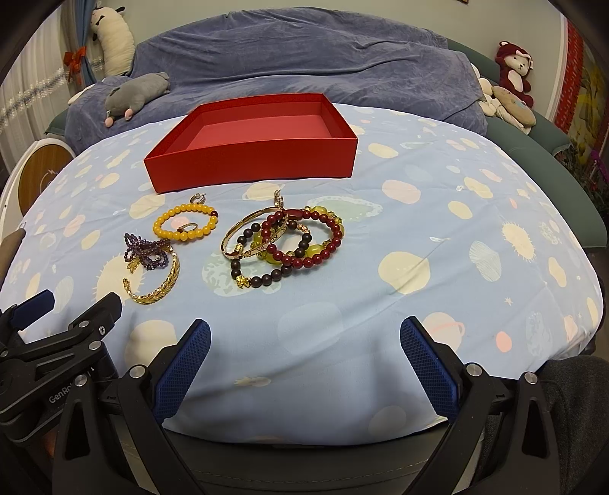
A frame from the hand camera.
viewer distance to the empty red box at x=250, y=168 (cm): 24
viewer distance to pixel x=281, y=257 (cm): 17
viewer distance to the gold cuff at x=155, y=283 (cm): 17
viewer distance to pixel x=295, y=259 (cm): 17
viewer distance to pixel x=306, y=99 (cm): 37
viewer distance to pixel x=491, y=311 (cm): 15
